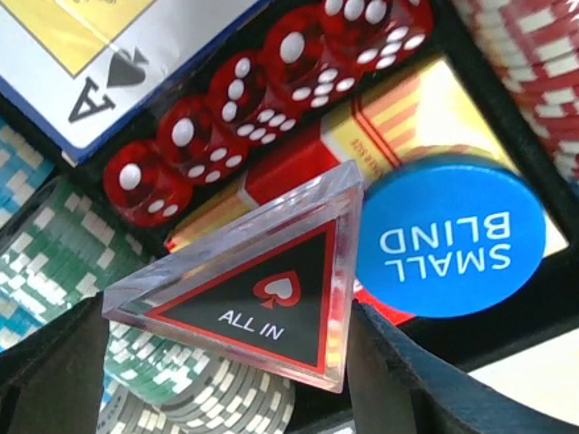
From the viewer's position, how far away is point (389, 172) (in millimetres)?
144

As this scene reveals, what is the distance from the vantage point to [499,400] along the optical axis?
8.5 cm

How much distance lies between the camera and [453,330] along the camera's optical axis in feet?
0.565

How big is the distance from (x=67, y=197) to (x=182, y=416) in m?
0.077

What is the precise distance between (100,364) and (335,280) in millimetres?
60

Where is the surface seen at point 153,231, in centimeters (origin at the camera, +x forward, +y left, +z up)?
(16.1, 3.9, -0.4)

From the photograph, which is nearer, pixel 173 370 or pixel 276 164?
pixel 276 164

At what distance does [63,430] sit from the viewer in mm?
105

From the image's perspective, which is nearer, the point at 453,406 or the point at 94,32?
the point at 453,406

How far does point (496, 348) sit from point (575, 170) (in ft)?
0.199

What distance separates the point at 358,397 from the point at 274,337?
0.089ft

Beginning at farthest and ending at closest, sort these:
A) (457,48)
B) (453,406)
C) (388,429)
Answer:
(457,48) → (388,429) → (453,406)

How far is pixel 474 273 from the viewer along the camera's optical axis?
15.3 cm

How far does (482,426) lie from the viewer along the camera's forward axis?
0.071 meters

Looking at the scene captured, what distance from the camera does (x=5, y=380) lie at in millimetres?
87

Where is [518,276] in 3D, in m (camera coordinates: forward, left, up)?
(0.152, -0.060, -0.016)

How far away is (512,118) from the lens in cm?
13.6

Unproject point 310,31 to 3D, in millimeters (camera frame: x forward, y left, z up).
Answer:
(125, -4, 41)

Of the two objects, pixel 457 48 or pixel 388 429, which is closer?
pixel 388 429

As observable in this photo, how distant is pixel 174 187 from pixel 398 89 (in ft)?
0.205

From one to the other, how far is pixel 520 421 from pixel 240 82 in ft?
0.306

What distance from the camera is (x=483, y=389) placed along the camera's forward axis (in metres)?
0.090

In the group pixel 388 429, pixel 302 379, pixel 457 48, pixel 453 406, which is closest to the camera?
pixel 453 406
